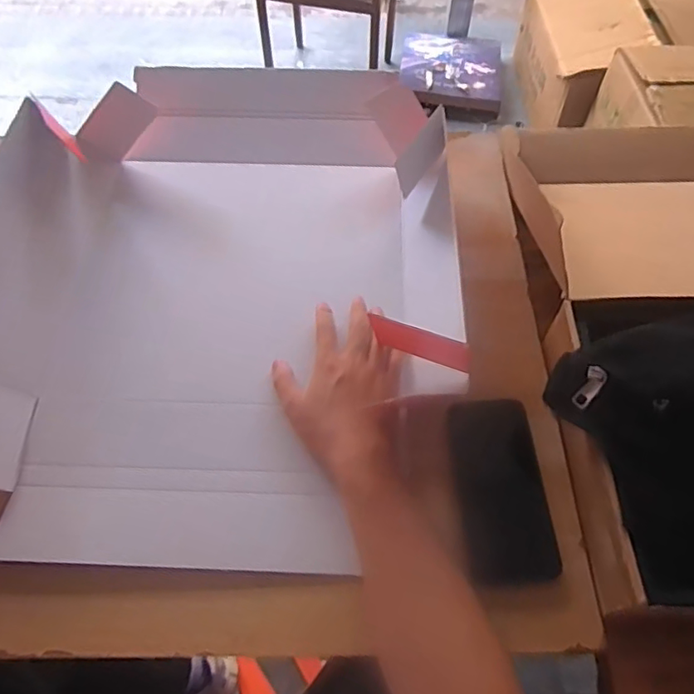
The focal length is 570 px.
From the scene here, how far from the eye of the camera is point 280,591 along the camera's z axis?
51.1 cm

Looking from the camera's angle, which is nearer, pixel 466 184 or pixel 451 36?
pixel 466 184

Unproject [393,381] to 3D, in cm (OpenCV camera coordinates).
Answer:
(4.6, 3.1, 55.9)

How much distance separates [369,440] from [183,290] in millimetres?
300

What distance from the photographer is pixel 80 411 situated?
23.27 inches

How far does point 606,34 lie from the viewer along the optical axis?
151.0 cm

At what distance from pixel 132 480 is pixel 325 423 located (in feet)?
0.641

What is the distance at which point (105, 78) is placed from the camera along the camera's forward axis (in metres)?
1.865

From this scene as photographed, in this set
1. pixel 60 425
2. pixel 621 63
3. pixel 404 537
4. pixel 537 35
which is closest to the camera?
pixel 404 537

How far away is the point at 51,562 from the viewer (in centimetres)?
52.3

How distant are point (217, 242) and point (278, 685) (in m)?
0.816

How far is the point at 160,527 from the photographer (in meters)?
0.545

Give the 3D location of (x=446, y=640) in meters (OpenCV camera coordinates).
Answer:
(0.070, 0.204, 0.426)

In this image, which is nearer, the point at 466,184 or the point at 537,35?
the point at 466,184

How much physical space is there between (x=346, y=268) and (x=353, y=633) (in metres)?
0.368

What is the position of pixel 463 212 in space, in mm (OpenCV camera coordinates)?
(138, -161, 662)

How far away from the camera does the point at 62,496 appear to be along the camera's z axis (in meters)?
0.539

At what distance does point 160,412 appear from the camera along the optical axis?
0.575 metres

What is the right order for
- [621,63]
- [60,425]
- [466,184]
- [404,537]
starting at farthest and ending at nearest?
1. [621,63]
2. [466,184]
3. [60,425]
4. [404,537]

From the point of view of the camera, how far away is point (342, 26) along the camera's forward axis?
2072 mm

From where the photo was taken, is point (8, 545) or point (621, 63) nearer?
point (8, 545)

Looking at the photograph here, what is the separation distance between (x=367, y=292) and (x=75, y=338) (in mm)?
324

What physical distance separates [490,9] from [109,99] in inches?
80.01
